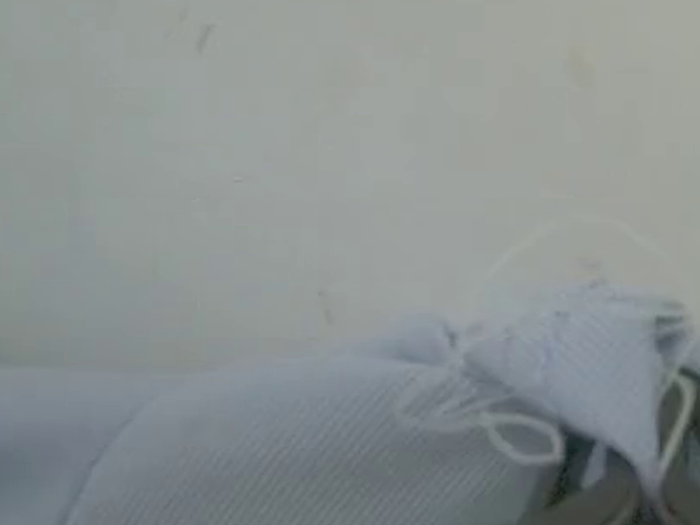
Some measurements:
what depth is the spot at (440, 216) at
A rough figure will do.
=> Roughly 37 cm.
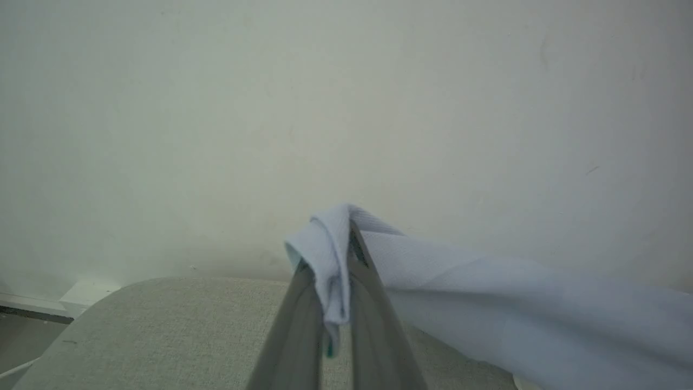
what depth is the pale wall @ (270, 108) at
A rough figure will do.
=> Roughly 30 cm.
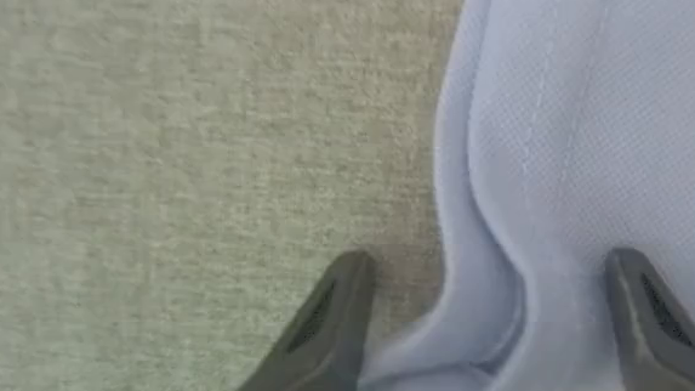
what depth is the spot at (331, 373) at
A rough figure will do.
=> Roughly 8 cm.
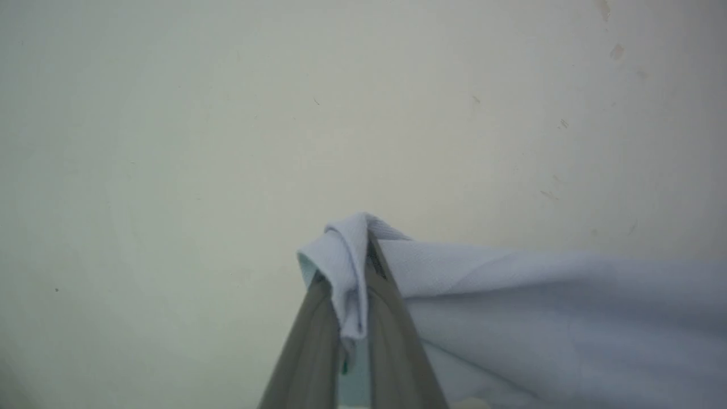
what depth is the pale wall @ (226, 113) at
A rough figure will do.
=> Roughly 36 cm.
